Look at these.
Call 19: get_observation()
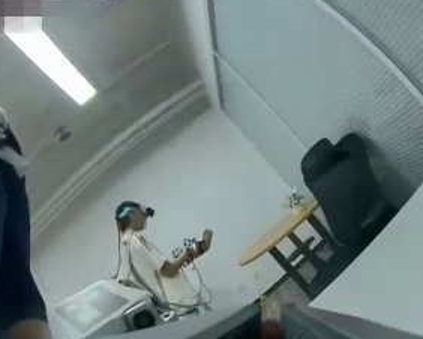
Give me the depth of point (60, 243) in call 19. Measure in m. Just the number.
3.47
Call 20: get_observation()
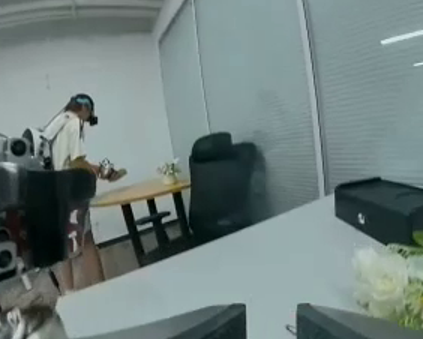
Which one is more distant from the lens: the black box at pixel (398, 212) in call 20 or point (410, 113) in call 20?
point (410, 113) in call 20
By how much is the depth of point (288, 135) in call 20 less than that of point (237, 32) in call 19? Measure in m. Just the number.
0.41
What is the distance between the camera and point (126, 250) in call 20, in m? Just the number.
2.62
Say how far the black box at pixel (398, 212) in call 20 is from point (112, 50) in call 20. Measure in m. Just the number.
3.29
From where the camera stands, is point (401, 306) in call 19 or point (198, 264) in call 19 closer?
point (401, 306) in call 19
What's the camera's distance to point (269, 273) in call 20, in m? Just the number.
0.32
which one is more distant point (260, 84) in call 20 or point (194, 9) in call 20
point (194, 9) in call 20
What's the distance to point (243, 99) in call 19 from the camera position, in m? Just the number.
2.27
